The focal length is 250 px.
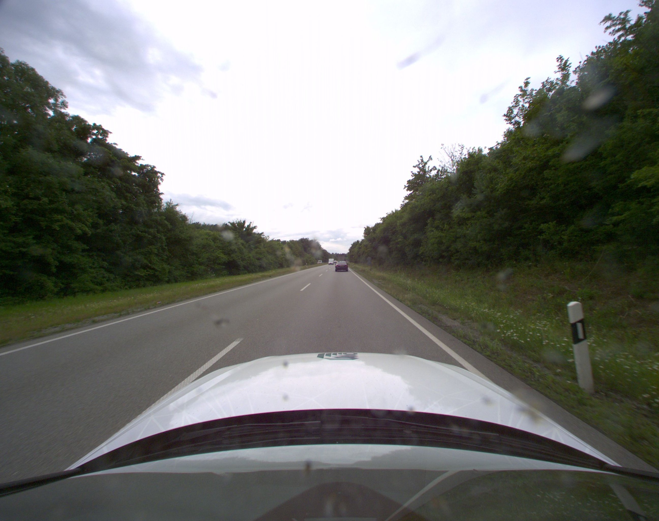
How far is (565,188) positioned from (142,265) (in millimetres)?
27064

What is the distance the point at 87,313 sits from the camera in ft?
24.8

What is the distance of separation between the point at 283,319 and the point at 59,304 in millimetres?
13507

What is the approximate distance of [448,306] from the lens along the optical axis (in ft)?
25.4

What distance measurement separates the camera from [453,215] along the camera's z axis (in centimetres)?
1472

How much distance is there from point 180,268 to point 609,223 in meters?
31.8

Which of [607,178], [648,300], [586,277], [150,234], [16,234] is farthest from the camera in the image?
[150,234]

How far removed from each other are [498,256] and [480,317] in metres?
7.29

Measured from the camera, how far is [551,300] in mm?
7206

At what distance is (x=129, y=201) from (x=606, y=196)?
2829 centimetres

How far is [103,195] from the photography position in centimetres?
1652

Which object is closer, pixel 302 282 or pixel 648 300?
pixel 648 300

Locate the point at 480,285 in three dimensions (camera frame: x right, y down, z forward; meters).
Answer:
(6.64, 1.19, 11.20)

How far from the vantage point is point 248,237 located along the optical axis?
53.9m

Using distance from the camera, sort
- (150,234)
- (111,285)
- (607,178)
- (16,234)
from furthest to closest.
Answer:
(150,234)
(111,285)
(16,234)
(607,178)

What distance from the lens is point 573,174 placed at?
24.9 ft

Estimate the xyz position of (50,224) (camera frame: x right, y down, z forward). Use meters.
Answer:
(-15.20, -1.84, 13.22)

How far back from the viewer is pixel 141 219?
2205 cm

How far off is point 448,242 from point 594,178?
26.7 ft

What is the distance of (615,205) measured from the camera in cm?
744

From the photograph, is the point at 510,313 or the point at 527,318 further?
the point at 527,318

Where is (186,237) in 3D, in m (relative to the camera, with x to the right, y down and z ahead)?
(-16.03, -2.28, 26.77)
